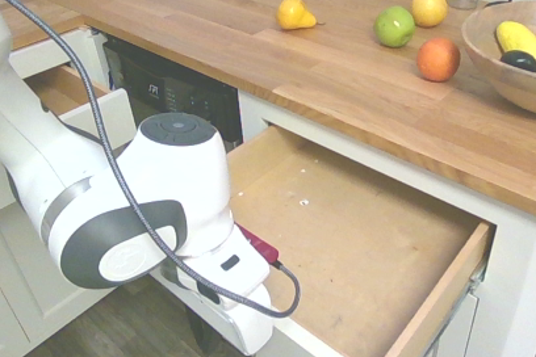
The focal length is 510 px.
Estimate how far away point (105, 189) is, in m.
0.439
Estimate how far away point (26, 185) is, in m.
0.477
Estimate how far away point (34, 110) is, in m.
0.464
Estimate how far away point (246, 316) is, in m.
0.523
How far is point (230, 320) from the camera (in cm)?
51.5
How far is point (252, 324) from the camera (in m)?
0.531
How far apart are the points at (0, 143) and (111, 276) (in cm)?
15.3
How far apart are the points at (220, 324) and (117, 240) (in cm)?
19.2
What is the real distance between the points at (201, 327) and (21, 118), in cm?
32.8
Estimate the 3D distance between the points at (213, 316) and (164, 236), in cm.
15.6
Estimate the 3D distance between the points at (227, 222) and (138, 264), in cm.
11.1
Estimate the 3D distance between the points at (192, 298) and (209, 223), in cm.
12.9
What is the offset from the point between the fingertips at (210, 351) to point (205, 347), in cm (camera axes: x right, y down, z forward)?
-0.2, -1.6, -2.5
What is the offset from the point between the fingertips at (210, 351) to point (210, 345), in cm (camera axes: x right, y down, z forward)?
0.5, -1.8, -2.5
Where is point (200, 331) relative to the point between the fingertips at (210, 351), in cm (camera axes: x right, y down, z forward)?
-0.6, -4.0, -3.3
